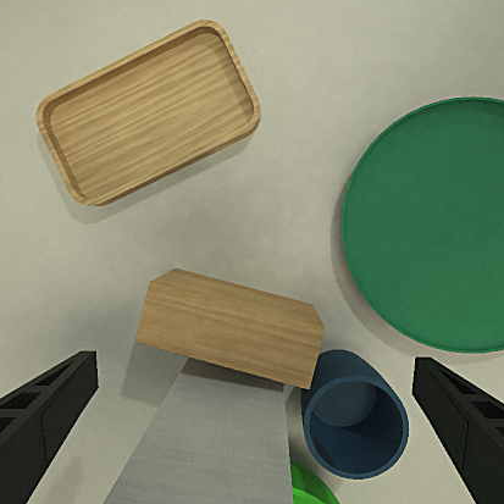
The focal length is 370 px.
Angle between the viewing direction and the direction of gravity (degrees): 6
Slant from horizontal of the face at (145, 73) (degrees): 0
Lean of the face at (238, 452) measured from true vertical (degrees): 0
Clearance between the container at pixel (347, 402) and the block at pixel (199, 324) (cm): 0.5
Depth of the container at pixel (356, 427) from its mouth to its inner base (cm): 3.5
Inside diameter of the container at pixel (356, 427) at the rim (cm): 4.2
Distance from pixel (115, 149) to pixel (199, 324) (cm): 11.2
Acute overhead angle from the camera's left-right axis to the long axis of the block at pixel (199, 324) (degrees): 14
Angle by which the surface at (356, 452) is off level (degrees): 88
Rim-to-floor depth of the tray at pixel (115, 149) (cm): 0.8
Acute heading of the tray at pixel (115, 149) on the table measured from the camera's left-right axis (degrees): 25
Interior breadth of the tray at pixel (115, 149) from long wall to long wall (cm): 5.9
